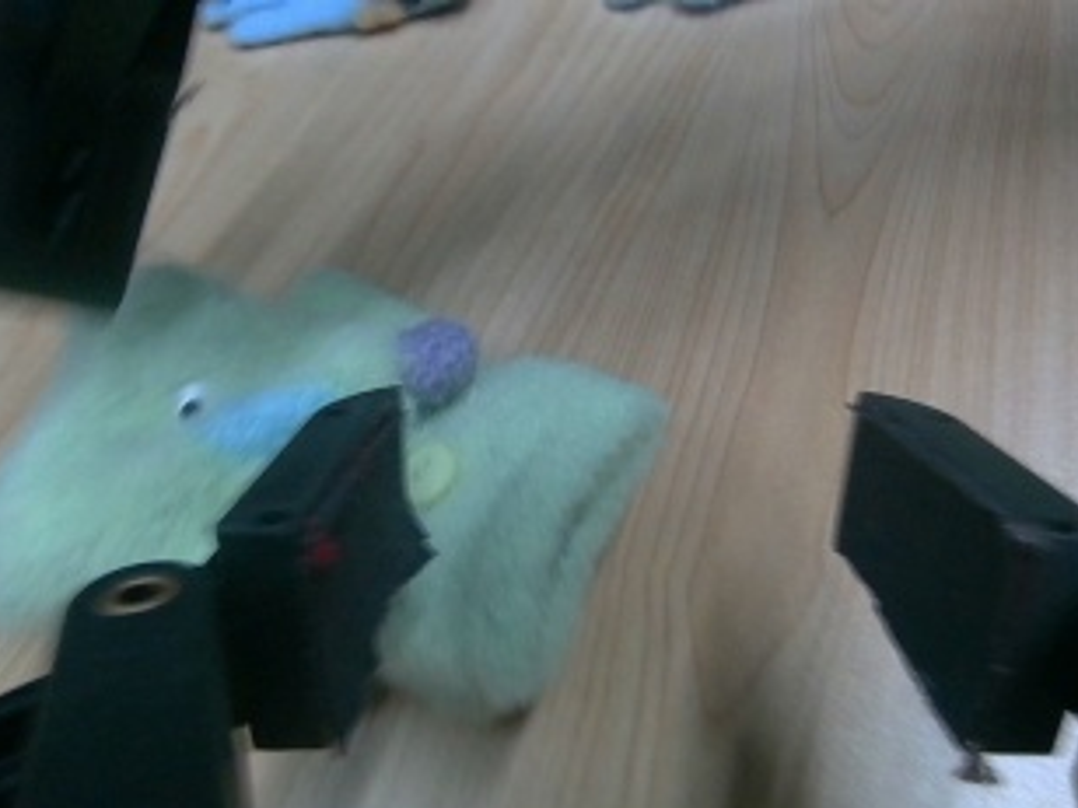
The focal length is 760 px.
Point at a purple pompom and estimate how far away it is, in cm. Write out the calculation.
Location: (439, 358)
Endpoints: (400, 365), (477, 365)
Apparent span = 477 - 400 = 77 px
True span ≈ 1.7 cm
Depth = focal length * true span / apparent span = 760 * 1.7 / 77 = 16.8 cm
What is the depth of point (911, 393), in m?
0.158
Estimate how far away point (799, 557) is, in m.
0.142
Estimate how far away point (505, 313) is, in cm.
19.3
